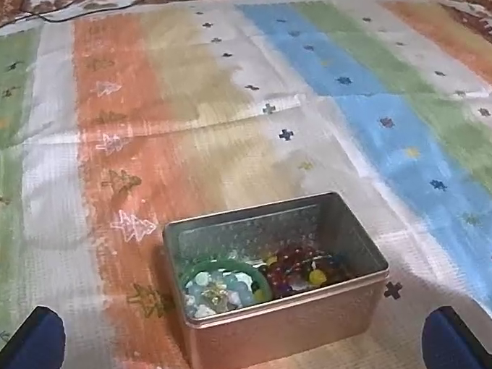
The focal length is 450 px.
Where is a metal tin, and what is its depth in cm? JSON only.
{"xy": [232, 340], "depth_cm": 27.0}
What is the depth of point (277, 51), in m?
0.676
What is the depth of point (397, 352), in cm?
30.1
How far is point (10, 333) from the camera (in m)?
0.297
